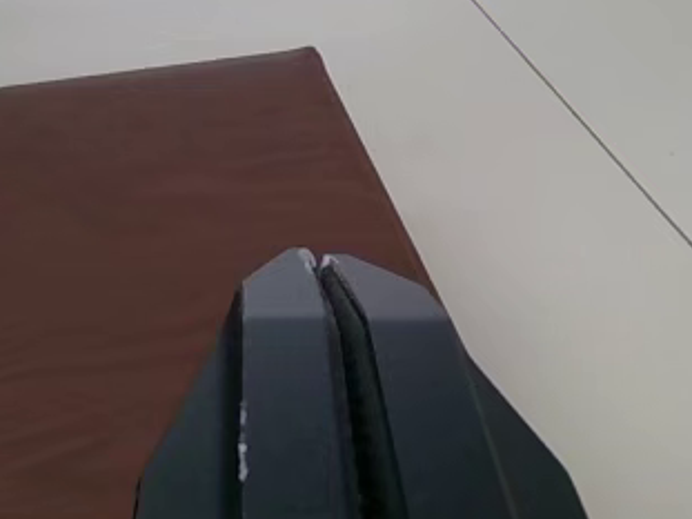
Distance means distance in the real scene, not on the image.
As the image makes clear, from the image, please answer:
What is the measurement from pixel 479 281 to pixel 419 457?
0.277 meters

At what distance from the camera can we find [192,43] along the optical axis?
1.505 feet

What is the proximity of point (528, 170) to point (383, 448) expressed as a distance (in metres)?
0.336

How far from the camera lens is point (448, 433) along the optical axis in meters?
0.067

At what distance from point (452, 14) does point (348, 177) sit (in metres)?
0.183

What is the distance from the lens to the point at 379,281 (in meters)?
0.083

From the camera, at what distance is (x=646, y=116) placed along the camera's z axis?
0.422 m

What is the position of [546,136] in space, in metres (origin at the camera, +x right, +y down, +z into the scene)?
(0.090, -0.056, 0.408)

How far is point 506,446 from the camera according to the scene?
2.76 inches

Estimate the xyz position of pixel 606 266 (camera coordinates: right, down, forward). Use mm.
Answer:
(100, 2, 351)

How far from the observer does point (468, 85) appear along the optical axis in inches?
17.15

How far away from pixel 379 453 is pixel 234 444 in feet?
0.036

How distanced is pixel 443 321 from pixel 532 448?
0.013 m

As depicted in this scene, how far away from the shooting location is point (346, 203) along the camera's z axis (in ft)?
1.104

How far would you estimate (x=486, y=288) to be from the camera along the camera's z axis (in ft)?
1.106

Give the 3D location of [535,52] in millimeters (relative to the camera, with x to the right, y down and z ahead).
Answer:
(98, -108, 462)

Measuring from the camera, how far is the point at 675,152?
40.3 cm
